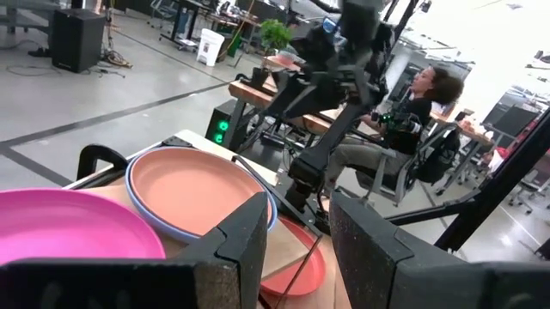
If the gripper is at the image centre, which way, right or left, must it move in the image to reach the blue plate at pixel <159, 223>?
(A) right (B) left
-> B
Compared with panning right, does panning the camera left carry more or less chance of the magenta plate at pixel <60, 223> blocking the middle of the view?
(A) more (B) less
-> A
